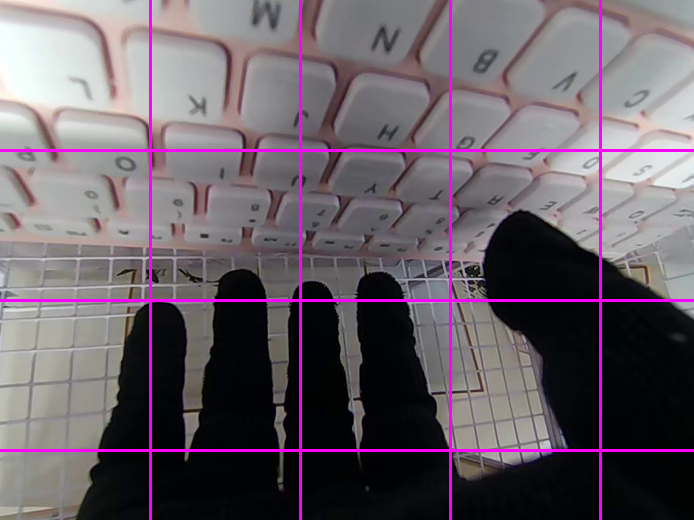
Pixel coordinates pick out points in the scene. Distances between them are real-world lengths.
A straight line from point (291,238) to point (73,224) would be 6.1 cm long.
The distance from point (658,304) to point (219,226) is 9.7 cm.
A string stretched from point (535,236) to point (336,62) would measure 5.0 cm.
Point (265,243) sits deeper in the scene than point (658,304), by 5.4 cm.
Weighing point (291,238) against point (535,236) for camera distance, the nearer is point (535,236).
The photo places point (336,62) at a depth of 6.6 cm.
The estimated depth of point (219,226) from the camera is 10.8 cm.
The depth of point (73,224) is 10.9 cm.
